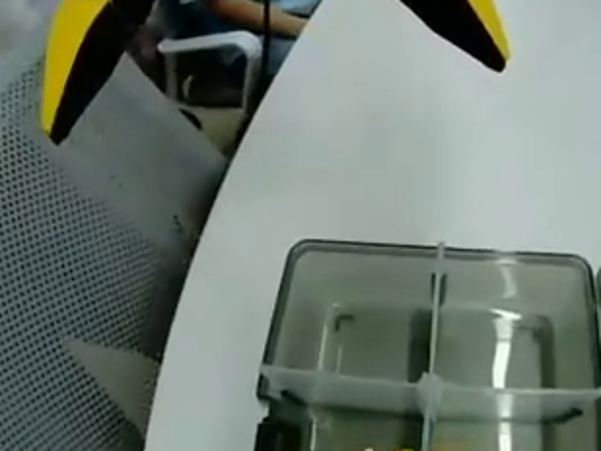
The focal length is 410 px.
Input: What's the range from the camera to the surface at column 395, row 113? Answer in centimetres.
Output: Approximately 26.1 centimetres.
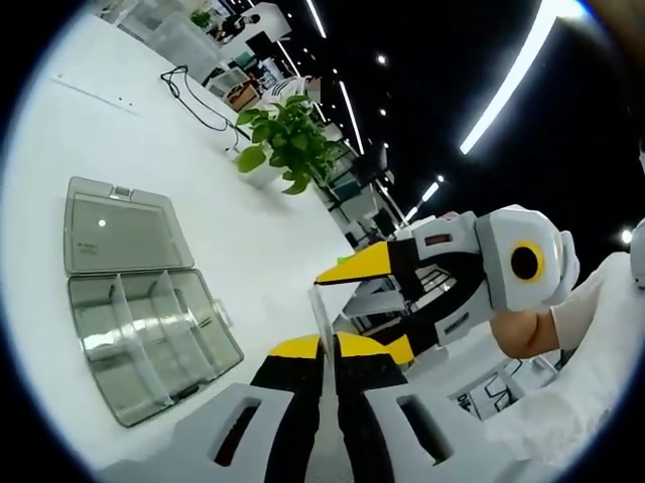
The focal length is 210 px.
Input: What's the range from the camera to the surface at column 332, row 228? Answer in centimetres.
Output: Approximately 146.9 centimetres.
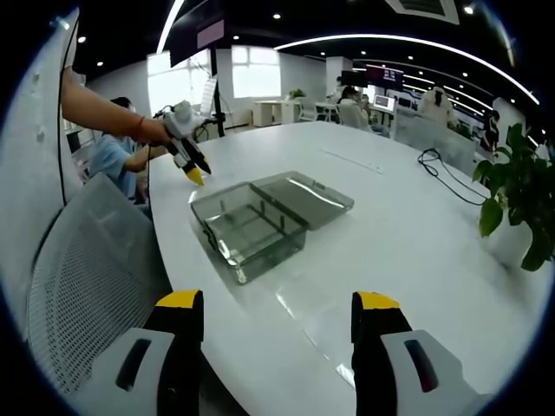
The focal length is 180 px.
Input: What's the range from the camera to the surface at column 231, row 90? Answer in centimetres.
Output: Approximately 407.3 centimetres.
